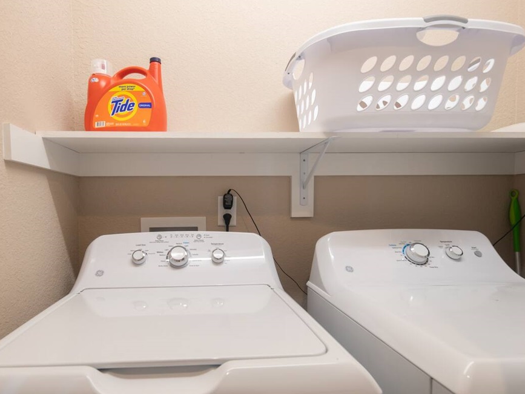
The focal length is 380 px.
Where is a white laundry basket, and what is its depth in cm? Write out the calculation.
Position in the image: (400, 74)
Endpoints: (289, 87), (522, 46)
Size in pixels = √((522 − 289)² + (87 − 46)²) = 237 px
Real size ≈ 60.8 cm
Depth = focal length × real size ÷ size in pixels = 380 × 60.8 ÷ 237 = 97.5 cm
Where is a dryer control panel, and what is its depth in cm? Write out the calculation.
Position in the image: (408, 257)
Endpoints: (315, 255), (520, 279)
Size in pixels = √((520 − 315)² + (279 − 255)²) = 206 px
Real size ≈ 59.0 cm
Depth = focal length × real size ÷ size in pixels = 380 × 59.0 ÷ 206 = 108.8 cm
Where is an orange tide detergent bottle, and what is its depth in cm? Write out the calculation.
Position in the image: (126, 99)
Endpoints: (88, 97), (166, 103)
Size in pixels = √((166 − 88)² + (103 − 97)²) = 78 px
Real size ≈ 23.2 cm
Depth = focal length × real size ÷ size in pixels = 380 × 23.2 ÷ 78 = 113.0 cm
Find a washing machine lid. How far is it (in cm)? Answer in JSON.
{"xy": [163, 329], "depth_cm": 73.4}
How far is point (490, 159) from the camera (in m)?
1.385
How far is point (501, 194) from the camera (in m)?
1.416
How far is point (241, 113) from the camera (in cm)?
136.2
